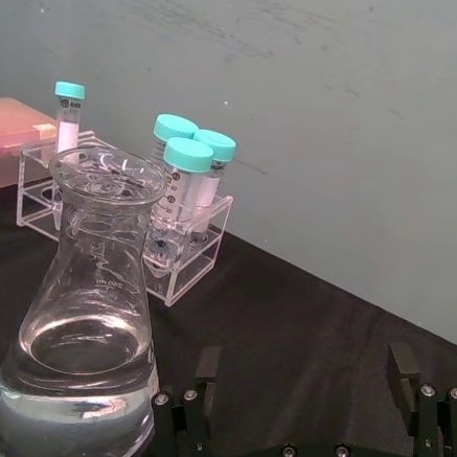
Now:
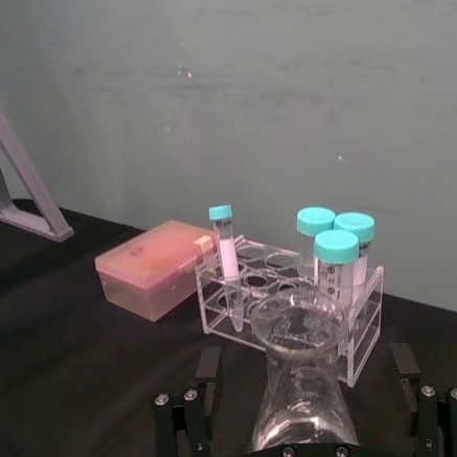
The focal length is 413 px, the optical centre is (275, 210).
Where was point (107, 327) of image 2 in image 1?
out of view
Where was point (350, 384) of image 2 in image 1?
[168, 303]
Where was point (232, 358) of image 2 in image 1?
[42, 256]
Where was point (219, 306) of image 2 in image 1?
[41, 197]
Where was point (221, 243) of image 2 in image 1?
[62, 125]
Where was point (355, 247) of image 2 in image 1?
[207, 159]
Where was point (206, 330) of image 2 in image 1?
[19, 222]
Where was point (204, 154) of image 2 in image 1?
[80, 55]
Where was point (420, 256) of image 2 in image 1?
[276, 220]
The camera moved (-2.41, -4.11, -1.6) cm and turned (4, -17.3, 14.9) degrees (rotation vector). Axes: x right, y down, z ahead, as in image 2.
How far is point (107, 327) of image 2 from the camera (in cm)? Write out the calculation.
In image 1: out of view, so can't triangulate
Depth by eye ≈ 41.9 cm
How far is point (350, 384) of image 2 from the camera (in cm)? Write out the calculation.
In image 1: (168, 303)
Lens distortion: small
With the camera's turn undone = (168, 303) rotated by (-4, 17.3, -14.9) degrees = (324, 340)
Disparity in y = 340 − 384 = -44 px
Pixels from centre = 340 − 210 = 130 px
Depth = (focal length × move down − pixels from centre × move ahead) / disparity = (413 × (-4.11) − 130 × (-1.6)) / (-44) = (-1697.43 − (-208)) / (-44) = -1489.43 / (-44) = 33.9 cm
